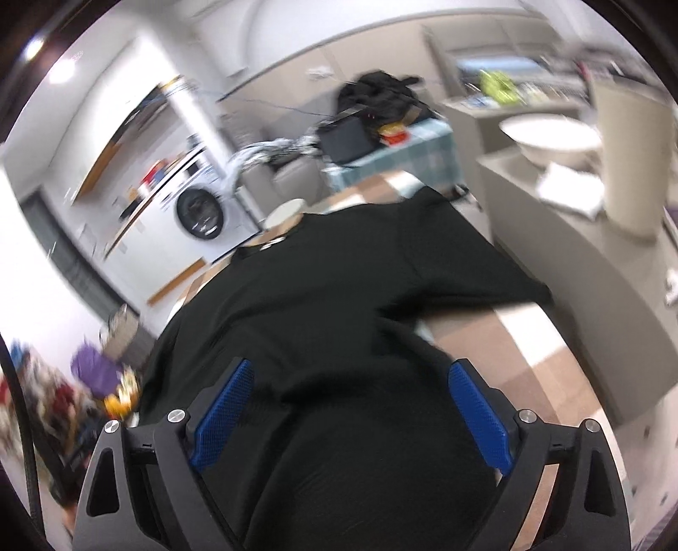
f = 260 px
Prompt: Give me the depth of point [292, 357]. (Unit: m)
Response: 0.289 m.

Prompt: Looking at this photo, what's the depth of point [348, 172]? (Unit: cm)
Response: 109.0 cm.

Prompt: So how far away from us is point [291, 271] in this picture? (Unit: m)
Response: 0.418 m.

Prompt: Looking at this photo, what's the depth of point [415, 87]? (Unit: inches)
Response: 68.2 in.

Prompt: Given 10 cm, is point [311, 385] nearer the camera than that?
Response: No.

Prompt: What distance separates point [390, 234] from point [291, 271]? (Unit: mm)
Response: 168 mm.

